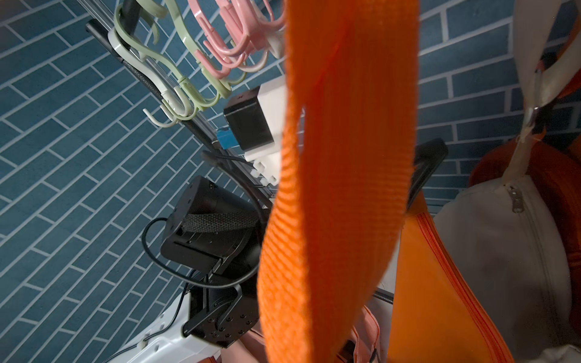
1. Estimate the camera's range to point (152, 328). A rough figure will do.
The depth is 21 centimetres.
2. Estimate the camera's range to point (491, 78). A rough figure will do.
The depth is 28 centimetres.
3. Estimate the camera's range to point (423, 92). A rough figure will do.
The depth is 33 centimetres.
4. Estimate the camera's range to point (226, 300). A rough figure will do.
The depth is 19 centimetres.
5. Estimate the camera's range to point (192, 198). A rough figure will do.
The depth is 16 centimetres.
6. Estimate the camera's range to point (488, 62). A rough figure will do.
The depth is 27 centimetres.
